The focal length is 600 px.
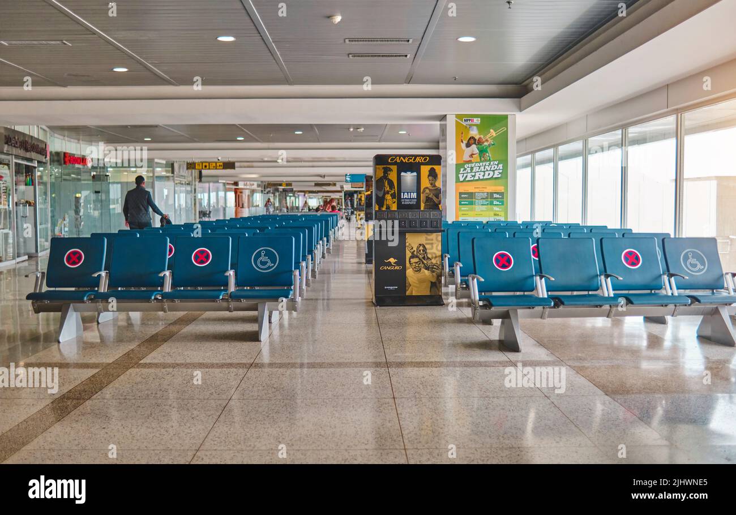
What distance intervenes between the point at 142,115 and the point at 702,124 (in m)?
10.2

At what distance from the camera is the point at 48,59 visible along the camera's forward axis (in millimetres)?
9453

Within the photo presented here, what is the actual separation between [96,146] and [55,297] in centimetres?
1589

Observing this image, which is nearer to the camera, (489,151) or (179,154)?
(489,151)

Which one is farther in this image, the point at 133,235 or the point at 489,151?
the point at 489,151

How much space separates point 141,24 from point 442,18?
12.5ft

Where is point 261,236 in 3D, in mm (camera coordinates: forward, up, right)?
(6312, 222, -1108)

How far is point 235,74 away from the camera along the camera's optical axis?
35.7 feet

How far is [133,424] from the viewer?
3459 mm

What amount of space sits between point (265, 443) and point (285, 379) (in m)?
1.21

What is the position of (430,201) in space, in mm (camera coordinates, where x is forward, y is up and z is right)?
(7859, 732, 813)

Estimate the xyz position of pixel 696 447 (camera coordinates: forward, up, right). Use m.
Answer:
(3.07, -0.96, 1.67)

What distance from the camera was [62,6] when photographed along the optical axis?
275 inches

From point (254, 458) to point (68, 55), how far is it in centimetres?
846

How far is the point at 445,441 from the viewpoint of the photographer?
10.5 ft

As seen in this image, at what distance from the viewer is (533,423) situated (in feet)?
11.4

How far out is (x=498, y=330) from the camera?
6.12 m

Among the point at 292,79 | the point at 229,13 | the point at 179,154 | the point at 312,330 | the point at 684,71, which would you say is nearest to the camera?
the point at 312,330

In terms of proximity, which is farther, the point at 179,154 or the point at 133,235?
the point at 179,154

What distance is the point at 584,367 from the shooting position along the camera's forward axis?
4.72 metres

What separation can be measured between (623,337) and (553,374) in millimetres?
1757

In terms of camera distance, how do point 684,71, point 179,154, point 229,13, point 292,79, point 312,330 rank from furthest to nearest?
point 179,154 > point 292,79 > point 684,71 > point 229,13 > point 312,330

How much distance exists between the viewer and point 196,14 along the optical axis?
7.29 m
